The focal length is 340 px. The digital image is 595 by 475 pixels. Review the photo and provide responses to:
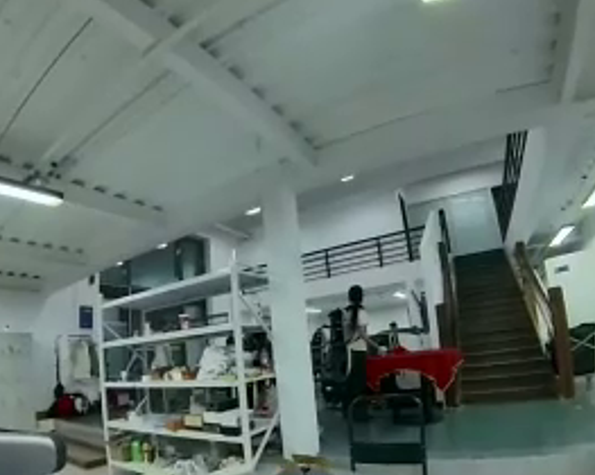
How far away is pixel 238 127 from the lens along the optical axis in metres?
2.632

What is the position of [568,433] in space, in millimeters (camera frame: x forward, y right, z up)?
(1924, 2128, -1427)

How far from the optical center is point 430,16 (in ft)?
5.713

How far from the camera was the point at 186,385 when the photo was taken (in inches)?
100.47

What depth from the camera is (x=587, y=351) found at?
311.6 cm

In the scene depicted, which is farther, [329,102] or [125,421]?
[125,421]

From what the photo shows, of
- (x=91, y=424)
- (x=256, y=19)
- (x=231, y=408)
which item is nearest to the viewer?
(x=256, y=19)

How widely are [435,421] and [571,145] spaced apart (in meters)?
2.981

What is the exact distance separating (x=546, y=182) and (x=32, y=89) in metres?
4.589

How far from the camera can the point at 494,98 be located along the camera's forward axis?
2.342 m

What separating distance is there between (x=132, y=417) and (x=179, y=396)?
885 mm

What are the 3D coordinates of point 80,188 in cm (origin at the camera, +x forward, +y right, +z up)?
(302.4, -206.0, 52.5)

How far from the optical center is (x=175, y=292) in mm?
2978

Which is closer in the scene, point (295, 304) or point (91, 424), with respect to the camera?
point (295, 304)

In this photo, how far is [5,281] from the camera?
4.817 metres

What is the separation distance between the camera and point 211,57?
6.327 feet

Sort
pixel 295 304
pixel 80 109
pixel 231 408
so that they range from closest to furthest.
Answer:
pixel 80 109, pixel 231 408, pixel 295 304

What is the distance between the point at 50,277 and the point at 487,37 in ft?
22.143

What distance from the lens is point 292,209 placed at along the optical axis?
314.1 cm

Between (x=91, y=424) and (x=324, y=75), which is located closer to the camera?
(x=324, y=75)

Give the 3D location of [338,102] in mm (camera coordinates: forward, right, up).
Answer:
(2450, 285, 978)

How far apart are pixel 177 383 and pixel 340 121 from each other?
8.205ft

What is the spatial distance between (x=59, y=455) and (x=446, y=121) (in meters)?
2.865
